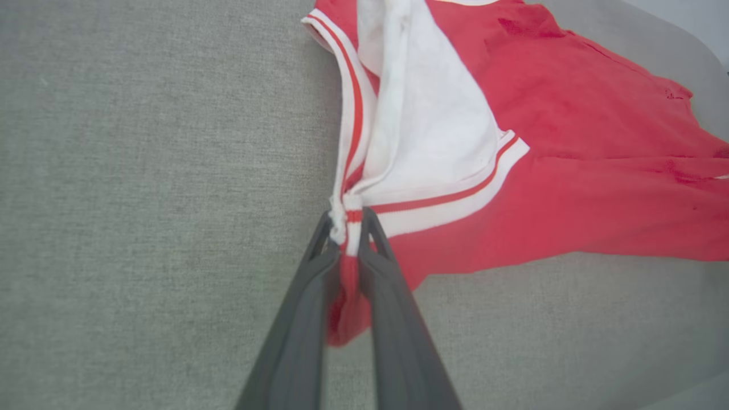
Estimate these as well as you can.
(1) The spot at pixel (653, 243) closer than the spot at pixel (146, 250)? (yes/no)
Solution: No
(2) Compare the depth of the spot at pixel (580, 127) and the spot at pixel (468, 118). Which is farther?
Solution: spot at pixel (580, 127)
(3) In the actual world, the spot at pixel (69, 68) is how far from the spot at pixel (300, 57) in mm?
Solution: 136
(4) Distance from the spot at pixel (653, 243) to the spot at pixel (580, 127) in mm?
Solution: 118
(5) In three-dimensional space, how far apart are the spot at pixel (146, 250) and the spot at pixel (468, 118) in mm?
Solution: 179
(6) Range to the spot at pixel (69, 68) in mm?
Solution: 154
(7) From the camera, how far is the spot at pixel (300, 57) in mm?
Solution: 192
